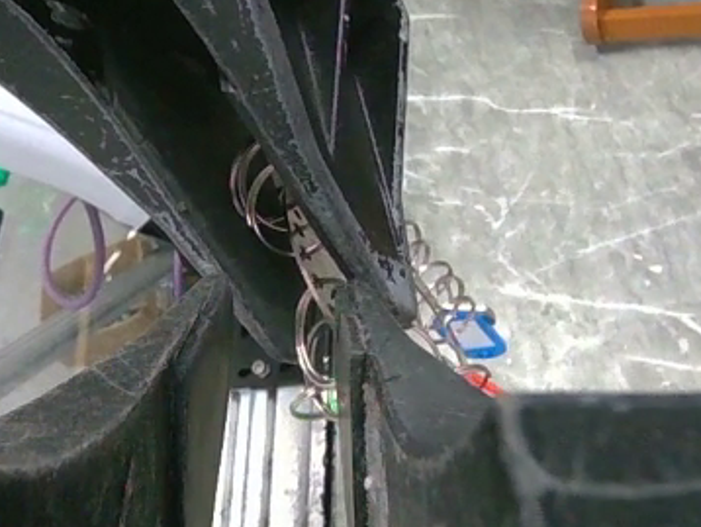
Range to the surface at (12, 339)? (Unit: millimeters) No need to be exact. about 715mm
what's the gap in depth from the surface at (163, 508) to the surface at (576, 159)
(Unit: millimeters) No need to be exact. about 431mm
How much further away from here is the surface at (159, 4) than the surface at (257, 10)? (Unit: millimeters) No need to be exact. about 33mm
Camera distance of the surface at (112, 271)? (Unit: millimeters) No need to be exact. about 683mm
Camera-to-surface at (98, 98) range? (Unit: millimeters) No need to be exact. about 151mm
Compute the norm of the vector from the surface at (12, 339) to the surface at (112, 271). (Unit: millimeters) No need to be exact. about 127mm
